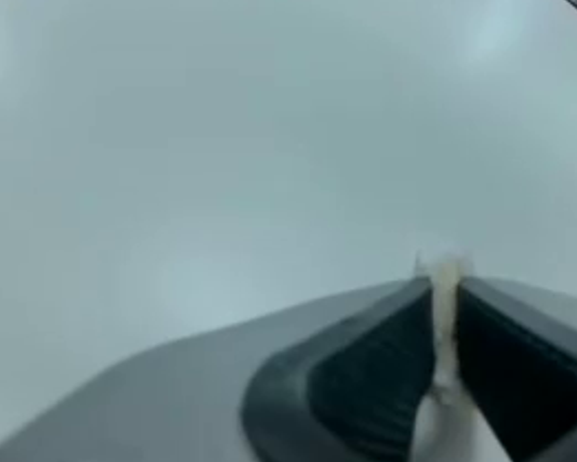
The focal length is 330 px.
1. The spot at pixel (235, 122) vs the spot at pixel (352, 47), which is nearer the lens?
spot at pixel (235, 122)
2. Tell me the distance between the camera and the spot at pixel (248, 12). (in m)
0.146
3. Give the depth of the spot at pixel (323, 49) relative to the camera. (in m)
0.148
